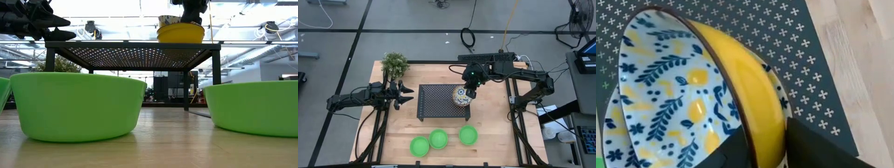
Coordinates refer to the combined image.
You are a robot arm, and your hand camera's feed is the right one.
tool tip to the top bowl at (684, 101) along axis	5 cm
the top bowl at (684, 101) offset from gripper (L/R)	5 cm to the left
